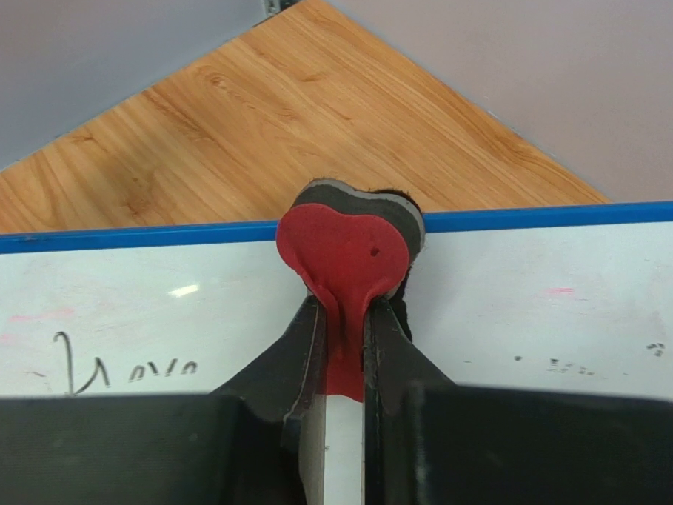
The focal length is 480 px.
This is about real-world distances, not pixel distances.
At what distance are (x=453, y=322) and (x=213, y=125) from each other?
326 mm

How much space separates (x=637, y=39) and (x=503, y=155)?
0.12 metres

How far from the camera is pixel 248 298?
6.81 inches

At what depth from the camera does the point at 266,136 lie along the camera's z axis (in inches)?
16.29

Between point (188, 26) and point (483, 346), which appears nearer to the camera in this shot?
point (483, 346)

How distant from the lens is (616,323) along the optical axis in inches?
6.55

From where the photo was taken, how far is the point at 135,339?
17.8cm

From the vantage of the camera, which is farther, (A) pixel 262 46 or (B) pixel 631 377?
(A) pixel 262 46

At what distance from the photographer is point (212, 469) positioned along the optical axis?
37 millimetres

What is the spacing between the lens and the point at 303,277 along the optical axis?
0.422 ft

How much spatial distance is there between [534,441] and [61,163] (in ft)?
1.50

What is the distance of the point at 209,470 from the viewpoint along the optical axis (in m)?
0.04

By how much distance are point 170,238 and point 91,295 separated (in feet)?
0.12

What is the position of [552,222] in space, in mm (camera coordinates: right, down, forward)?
(72, -10, 158)

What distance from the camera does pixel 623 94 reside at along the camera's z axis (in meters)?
0.32

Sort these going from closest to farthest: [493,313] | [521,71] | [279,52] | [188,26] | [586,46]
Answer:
[493,313]
[586,46]
[521,71]
[279,52]
[188,26]

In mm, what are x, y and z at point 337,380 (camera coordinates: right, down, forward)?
(0, 37, 138)

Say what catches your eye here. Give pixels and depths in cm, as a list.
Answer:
- red heart-shaped eraser (350, 252): 12.4 cm
